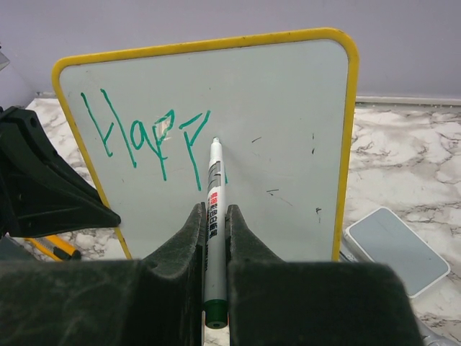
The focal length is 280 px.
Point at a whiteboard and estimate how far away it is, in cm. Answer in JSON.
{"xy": [146, 109], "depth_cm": 20.2}
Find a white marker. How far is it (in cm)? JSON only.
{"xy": [215, 248], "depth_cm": 11.0}
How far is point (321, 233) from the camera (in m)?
0.231
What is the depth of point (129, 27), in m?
0.553
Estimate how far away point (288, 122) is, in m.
0.187
